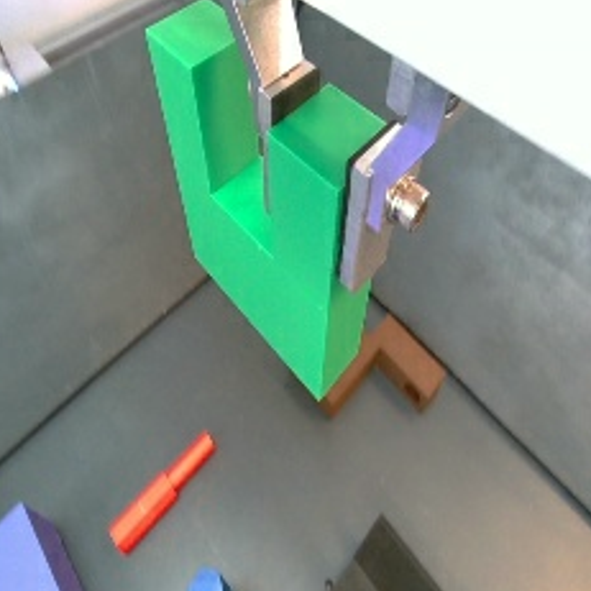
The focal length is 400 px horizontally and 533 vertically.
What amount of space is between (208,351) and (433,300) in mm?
239

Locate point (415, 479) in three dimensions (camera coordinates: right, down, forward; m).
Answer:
(0.114, 0.131, 0.373)

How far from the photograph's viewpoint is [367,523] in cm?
35.6

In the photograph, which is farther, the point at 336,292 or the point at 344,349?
the point at 344,349

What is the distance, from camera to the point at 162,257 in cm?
44.3

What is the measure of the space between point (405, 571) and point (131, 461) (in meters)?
0.257

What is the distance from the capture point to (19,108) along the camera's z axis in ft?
1.142

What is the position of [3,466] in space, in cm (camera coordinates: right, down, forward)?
(-27.7, 12.2, 37.5)

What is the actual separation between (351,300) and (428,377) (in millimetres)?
250

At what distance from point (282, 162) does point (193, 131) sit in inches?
2.30

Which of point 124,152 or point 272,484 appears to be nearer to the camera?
point 272,484

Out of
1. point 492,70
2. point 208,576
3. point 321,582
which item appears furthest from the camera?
point 321,582

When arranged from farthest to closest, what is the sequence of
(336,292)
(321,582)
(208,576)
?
1. (321,582)
2. (208,576)
3. (336,292)

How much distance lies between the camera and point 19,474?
37.2cm

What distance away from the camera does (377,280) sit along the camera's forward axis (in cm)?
45.3

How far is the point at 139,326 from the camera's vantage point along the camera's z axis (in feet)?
1.427

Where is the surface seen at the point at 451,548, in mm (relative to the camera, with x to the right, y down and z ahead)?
(138, 168, 346)

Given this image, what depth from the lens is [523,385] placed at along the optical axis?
360 millimetres

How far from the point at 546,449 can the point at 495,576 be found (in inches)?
4.00

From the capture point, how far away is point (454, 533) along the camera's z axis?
35.2cm

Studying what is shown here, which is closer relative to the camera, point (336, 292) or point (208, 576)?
point (336, 292)

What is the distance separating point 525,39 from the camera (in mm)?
64

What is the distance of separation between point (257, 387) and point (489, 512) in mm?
238
